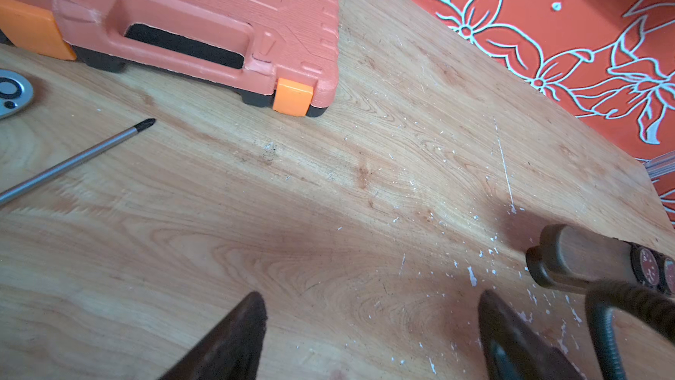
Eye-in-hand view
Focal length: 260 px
Operator: If the screwdriver at (76, 157) were pushed a little toward the left edge of the frame, would it get farther from the centre?
Robot: yes
Operator: If the stand at (586, 257) were knocked straight sideways toward the farther of the photo's left and right edges, which edge would it head for, right or left?
Robot: left
Operator: To put the stand at (586, 257) at the image centre by turning the camera, should the camera turn right or left?
Robot: right
Operator: Stitching this image onto the left end of a panorama, would the screwdriver at (76, 157) sit nearer the stitch line than the far edge?
Robot: no
